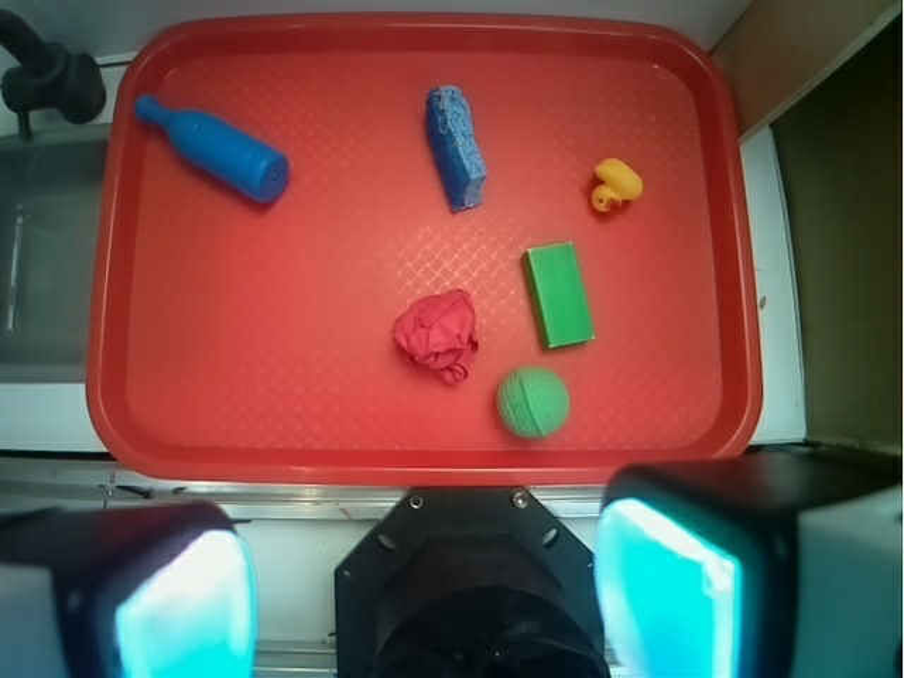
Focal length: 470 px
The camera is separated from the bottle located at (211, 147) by 27 cm.
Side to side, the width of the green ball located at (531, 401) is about 4 cm.
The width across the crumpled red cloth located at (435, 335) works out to 4 cm.
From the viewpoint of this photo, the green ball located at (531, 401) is 24 cm away.
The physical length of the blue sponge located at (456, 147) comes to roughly 7 cm.
